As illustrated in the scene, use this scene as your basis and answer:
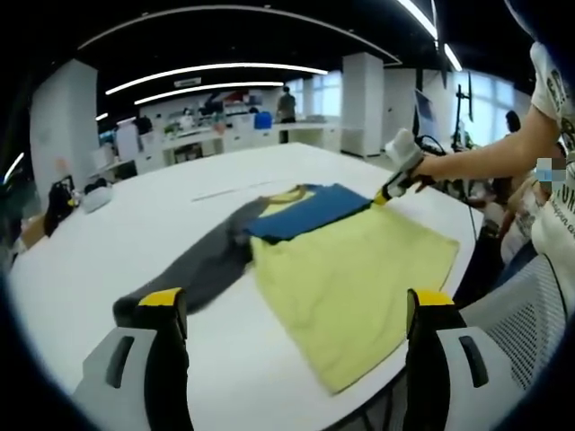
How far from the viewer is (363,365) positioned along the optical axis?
0.143 m

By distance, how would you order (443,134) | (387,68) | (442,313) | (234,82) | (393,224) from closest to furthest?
1. (442,313)
2. (393,224)
3. (443,134)
4. (387,68)
5. (234,82)

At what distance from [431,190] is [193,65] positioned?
5460mm

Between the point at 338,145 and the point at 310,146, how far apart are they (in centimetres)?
247.5

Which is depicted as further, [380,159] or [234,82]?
[234,82]

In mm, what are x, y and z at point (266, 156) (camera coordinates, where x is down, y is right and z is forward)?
(-282, -148, 937)

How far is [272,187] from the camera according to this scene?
56.9 centimetres

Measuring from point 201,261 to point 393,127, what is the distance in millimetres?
4999

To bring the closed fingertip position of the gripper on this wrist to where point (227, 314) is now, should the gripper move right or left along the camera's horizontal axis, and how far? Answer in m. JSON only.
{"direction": "left", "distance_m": 0.083}

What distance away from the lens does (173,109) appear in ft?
13.755

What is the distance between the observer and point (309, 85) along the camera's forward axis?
5024 mm

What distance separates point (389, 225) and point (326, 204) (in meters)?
0.156

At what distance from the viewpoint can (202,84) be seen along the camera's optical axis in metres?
4.245

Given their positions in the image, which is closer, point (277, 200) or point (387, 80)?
point (277, 200)

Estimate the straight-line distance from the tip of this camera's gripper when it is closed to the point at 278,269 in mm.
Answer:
159

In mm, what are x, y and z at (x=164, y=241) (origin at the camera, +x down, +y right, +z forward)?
(62, -277, 333)

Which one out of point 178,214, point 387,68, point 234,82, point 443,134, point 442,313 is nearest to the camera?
point 442,313

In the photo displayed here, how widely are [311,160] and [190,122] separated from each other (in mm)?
5157

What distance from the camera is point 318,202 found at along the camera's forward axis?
0.456 m

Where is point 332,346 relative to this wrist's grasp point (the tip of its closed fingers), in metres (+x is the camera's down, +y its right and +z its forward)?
(0.098, 0.044, 0.045)

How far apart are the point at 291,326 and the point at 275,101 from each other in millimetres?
6421

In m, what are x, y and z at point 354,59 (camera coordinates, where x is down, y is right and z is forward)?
(-3.576, 1.388, 3.255)

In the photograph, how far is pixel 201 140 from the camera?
217.8 centimetres

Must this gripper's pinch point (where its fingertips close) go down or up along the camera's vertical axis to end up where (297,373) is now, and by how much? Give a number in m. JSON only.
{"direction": "down", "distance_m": 0.114}

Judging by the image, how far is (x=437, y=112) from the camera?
2876 millimetres

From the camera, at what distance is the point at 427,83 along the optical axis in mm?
2801

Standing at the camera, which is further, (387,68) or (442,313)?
(387,68)
